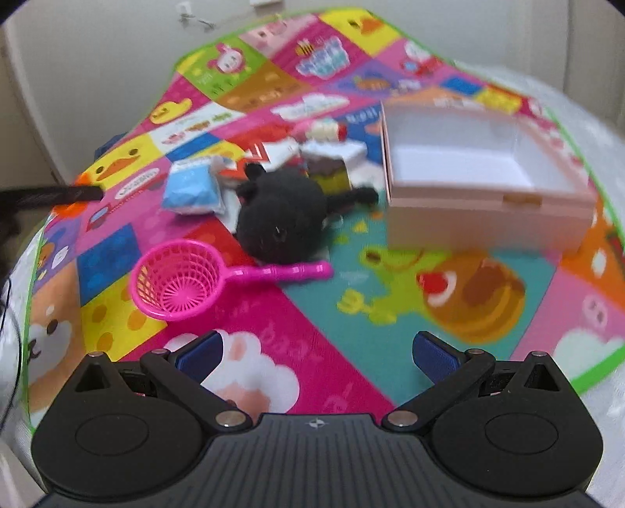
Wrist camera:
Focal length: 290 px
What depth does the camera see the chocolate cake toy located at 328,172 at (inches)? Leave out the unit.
10.3
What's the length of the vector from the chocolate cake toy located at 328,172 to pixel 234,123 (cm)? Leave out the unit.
36.1
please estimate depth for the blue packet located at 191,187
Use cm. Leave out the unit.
28.9
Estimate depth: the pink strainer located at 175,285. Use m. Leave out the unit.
0.233
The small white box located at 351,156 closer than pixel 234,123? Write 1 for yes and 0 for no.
1
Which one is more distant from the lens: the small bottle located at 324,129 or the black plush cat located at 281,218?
small bottle
